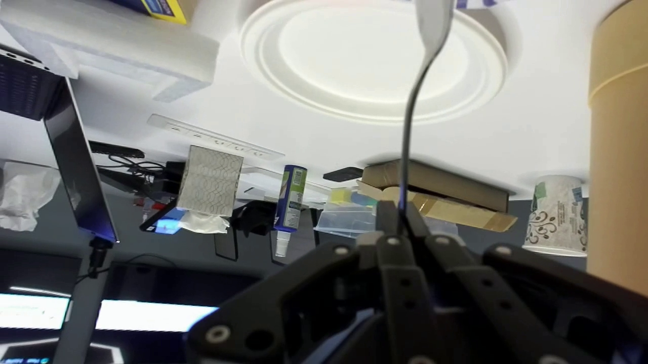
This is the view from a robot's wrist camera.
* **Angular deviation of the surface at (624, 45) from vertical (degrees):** 1
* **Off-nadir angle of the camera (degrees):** 79
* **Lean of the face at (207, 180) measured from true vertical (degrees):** 5
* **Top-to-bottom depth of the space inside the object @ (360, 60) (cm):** 1.8
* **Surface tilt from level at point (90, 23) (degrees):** 84
